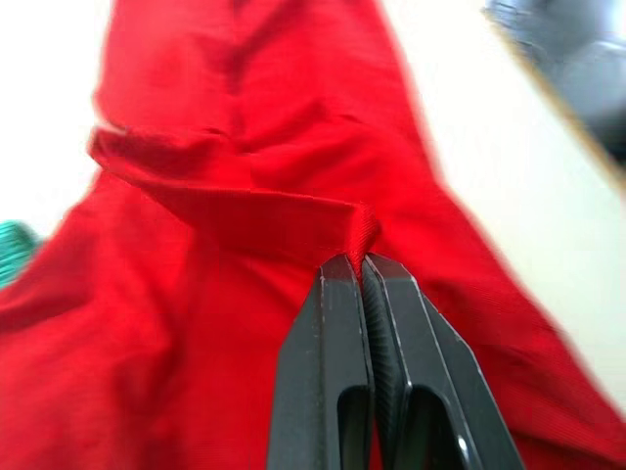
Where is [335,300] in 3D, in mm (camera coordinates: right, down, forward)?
(4, 12, 71)

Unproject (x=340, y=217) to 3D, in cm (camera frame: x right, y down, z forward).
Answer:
(0.8, -0.5, 11.8)

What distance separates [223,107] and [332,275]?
5.10 inches

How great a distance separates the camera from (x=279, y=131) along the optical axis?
167 mm

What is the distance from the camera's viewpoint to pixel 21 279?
0.135m

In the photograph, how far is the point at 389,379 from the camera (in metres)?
0.061

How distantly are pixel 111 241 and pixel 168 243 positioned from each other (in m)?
0.023

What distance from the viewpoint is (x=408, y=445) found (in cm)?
6.2

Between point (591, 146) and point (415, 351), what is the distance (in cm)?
16.6

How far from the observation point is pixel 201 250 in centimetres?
13.4

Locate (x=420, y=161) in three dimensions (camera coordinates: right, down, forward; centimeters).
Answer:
(4.3, -3.0, 15.6)

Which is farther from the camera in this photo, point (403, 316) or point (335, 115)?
point (335, 115)

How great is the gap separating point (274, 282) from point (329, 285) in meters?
0.051

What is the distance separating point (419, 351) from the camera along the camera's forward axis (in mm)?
62

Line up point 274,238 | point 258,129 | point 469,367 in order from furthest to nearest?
point 258,129
point 274,238
point 469,367

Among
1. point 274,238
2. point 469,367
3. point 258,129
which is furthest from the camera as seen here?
point 258,129

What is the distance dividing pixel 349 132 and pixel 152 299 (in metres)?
0.099

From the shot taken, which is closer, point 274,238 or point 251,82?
point 274,238

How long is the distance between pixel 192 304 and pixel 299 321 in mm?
67

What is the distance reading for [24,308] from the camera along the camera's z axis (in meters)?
0.130

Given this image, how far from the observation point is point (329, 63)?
19.1 centimetres

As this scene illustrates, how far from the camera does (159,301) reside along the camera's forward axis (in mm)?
126
